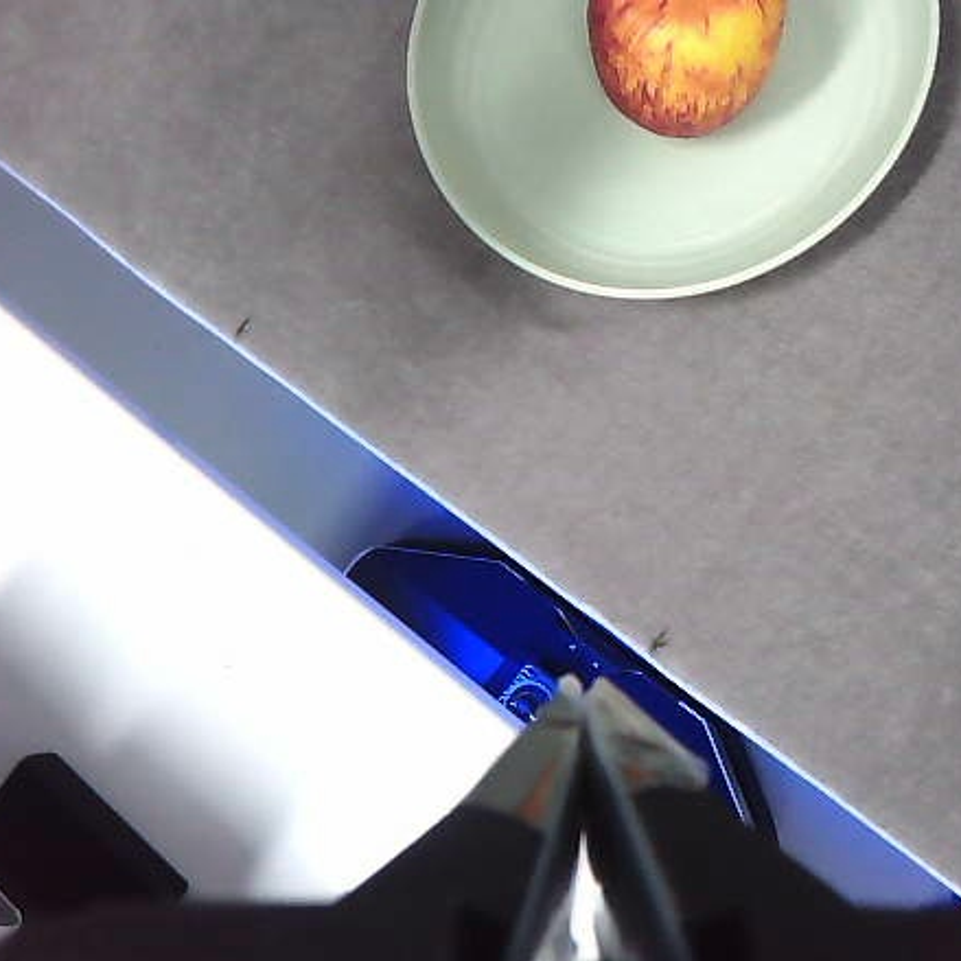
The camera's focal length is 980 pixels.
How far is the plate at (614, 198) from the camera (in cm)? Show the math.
Physical span ≈ 18.1 cm
Edges: (421, 148), (900, 148)
Apparent span = 900 - 421 = 479 px
Distance from the camera = focal length × physical span / apparent span = 980 × 18.1 / 479 = 37.0 cm
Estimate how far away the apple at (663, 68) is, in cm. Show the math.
Physical span ≈ 6.0 cm
Edges: (596, 68), (769, 68)
Apparent span = 769 - 596 = 173 px
Distance from the camera = focal length × physical span / apparent span = 980 × 6.0 / 173 = 34.0 cm
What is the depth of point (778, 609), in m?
0.36
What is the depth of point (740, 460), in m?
0.37
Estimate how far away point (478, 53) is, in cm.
41.5
